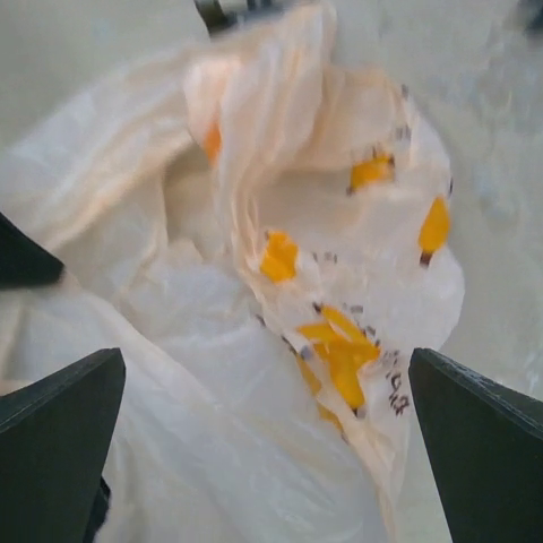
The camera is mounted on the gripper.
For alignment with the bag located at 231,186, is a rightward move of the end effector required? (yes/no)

no

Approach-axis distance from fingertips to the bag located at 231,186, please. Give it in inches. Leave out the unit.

5.4

